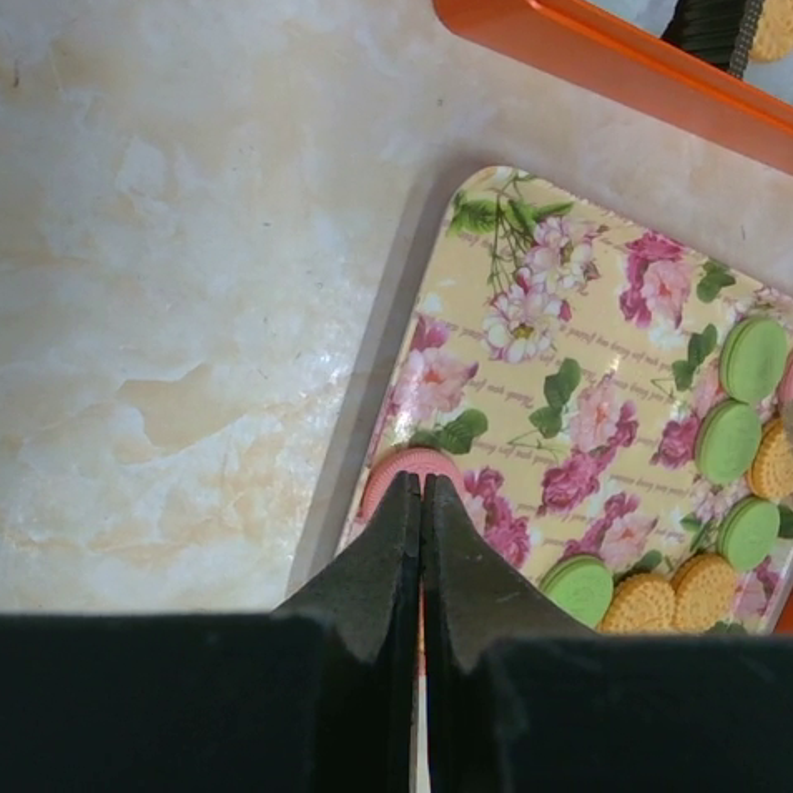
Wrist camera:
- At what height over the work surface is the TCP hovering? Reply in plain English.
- The tips are 12.7 centimeters up.
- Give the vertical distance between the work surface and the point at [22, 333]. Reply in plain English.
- Its height is 0.0 centimeters.
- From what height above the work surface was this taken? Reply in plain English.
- It's 24.8 centimeters up.
